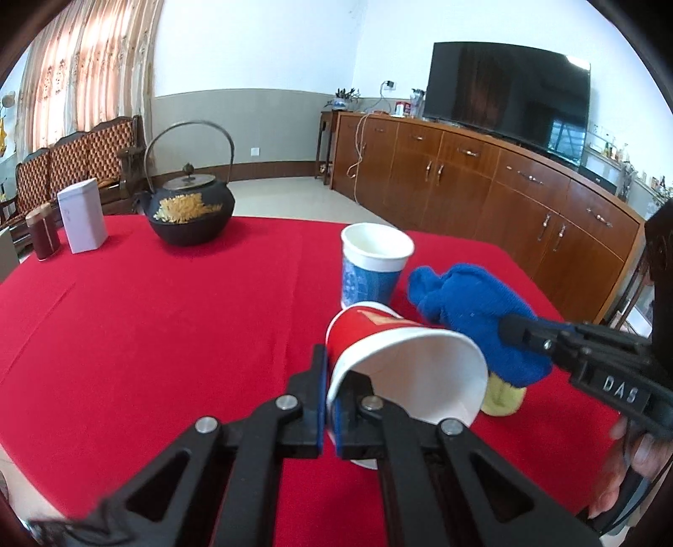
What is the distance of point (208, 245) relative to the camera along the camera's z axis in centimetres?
36.3

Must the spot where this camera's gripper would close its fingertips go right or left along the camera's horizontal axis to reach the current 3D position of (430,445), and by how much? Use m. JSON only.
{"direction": "right", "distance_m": 0.030}

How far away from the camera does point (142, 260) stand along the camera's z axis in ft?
1.028

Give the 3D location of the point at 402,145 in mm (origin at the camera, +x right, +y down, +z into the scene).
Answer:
(471, -914, 1435)

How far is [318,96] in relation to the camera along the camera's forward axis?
211.9cm

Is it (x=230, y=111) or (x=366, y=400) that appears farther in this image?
(x=230, y=111)

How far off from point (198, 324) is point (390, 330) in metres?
0.211

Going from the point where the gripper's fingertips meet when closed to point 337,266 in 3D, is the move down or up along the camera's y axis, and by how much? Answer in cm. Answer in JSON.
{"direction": "up", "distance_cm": 6.2}

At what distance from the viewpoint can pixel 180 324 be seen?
23.1cm

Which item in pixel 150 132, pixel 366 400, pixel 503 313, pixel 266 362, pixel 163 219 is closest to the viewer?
pixel 366 400

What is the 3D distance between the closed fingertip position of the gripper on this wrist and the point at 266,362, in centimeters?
10.2

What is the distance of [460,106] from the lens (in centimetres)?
120.6

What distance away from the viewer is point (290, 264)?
341 millimetres

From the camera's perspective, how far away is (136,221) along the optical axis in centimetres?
42.1

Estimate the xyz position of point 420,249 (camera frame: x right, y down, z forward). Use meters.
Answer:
(0.159, -0.066, 0.424)

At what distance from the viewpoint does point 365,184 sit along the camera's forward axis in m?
1.861

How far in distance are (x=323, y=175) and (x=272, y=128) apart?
72.7cm

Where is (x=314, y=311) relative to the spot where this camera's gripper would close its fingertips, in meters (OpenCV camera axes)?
(-0.015, -0.010, 0.141)

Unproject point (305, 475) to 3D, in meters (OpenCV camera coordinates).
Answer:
(-0.016, 0.124, 0.137)

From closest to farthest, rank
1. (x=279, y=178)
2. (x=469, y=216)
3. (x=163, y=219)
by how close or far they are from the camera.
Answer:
(x=163, y=219) < (x=469, y=216) < (x=279, y=178)

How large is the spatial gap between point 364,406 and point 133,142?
8.463 feet

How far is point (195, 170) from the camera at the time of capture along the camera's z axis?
2.069 meters

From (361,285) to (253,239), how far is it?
0.746 feet

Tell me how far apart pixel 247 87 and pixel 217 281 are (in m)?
2.489

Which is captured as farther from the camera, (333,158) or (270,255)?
(333,158)

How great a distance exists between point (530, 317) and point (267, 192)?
2211 mm
